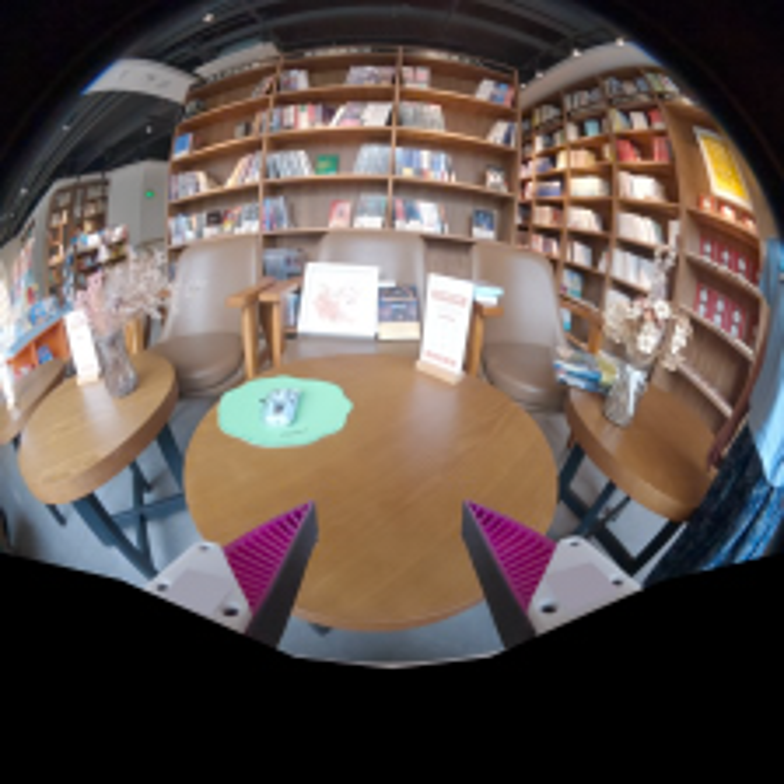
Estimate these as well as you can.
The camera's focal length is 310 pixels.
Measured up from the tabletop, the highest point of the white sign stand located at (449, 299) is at 20.5 centimetres.
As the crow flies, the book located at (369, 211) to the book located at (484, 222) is 84.0 centimetres.
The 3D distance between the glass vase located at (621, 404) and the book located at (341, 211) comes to 215.7 centimetres.
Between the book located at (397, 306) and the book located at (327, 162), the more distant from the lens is the book located at (327, 162).
